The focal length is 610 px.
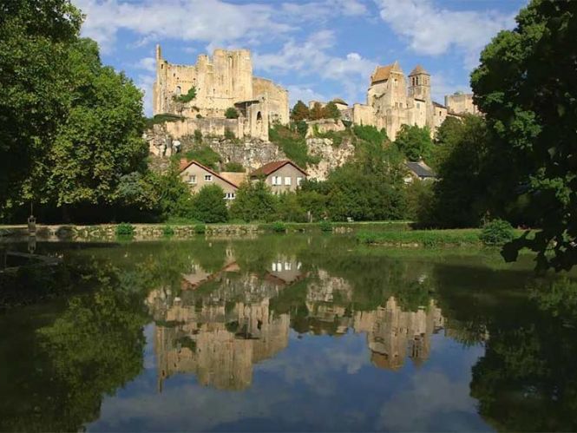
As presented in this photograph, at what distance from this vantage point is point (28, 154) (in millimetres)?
18688

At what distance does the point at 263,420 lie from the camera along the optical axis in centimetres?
728

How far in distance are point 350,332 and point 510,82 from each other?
7.60 metres

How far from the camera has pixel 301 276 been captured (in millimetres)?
21114

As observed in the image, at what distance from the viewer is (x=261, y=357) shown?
10200 mm

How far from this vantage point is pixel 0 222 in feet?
171

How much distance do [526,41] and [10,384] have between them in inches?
1260

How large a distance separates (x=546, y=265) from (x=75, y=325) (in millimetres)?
9524

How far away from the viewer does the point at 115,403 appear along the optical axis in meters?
7.83

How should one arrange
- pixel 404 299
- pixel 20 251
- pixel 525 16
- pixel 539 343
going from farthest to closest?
pixel 525 16 > pixel 20 251 > pixel 404 299 > pixel 539 343

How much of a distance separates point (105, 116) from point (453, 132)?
25.8 m

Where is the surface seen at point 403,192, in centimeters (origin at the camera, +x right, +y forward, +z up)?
(1174, 6259, 249)

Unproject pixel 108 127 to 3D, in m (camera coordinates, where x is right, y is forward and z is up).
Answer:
(-13.13, 44.24, 6.50)

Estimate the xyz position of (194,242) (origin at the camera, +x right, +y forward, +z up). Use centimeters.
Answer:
(-601, 3902, -167)

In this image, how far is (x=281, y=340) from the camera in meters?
11.5

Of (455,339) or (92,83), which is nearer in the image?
(455,339)

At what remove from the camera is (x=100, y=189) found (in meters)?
45.6

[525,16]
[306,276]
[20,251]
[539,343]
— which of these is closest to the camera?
[539,343]

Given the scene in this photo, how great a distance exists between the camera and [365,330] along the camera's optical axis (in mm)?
12349

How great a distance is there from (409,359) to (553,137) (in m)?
5.78

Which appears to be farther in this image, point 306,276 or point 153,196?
point 153,196

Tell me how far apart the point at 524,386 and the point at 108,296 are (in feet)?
36.2

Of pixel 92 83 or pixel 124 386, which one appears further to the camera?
pixel 92 83
